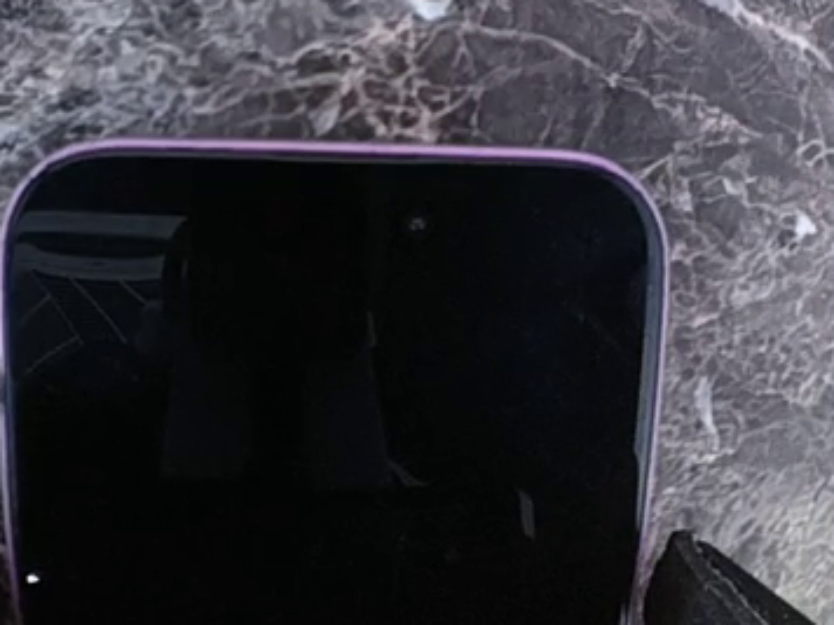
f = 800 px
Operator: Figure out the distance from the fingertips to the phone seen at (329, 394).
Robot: Approx. 0.033 m.
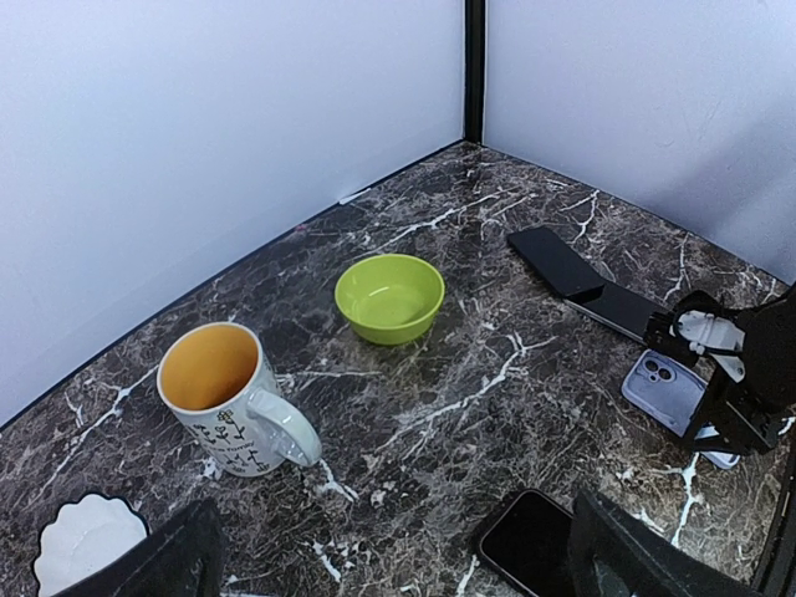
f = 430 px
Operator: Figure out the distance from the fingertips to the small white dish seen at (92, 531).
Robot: Approx. 0.378 m.
